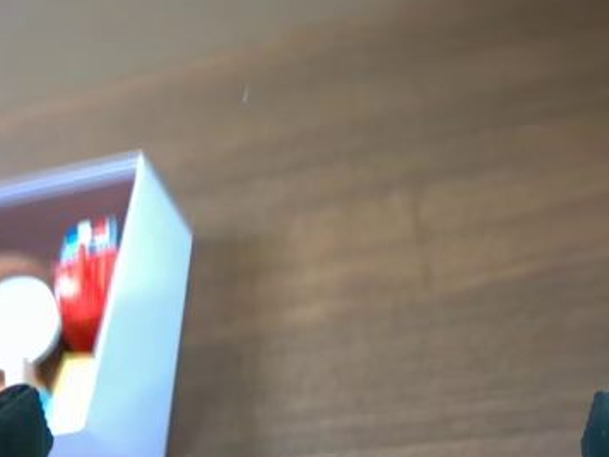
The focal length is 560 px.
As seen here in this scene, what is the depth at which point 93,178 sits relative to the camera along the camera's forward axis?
0.403 metres

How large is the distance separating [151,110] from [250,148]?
0.150m

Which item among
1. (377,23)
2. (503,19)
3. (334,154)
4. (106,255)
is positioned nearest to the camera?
(106,255)

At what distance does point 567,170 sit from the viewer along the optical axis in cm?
40.4

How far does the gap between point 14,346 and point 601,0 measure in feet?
1.908

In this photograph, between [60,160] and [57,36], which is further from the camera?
[57,36]

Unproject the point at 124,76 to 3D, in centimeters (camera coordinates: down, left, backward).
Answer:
(-18.1, 21.4, -65.6)

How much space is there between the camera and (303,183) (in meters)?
0.462

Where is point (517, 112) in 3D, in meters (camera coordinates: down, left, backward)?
(-0.097, -0.178, -0.457)

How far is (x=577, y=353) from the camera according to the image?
0.318 m

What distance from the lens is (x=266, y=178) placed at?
1.569 feet

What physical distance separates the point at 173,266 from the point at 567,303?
262 millimetres

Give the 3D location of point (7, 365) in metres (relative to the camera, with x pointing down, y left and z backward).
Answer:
(0.077, 0.168, -0.318)

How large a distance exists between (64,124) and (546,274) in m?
0.520

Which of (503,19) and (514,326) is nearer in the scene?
(514,326)

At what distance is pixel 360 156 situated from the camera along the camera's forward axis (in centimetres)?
46.8

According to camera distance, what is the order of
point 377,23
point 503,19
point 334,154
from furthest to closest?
point 377,23, point 503,19, point 334,154

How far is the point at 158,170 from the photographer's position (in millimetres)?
521

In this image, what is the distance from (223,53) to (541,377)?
486 millimetres

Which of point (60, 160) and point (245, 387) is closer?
point (245, 387)

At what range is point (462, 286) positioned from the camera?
0.364 metres

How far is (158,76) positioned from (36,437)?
0.596 metres

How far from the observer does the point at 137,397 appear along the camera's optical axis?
316mm
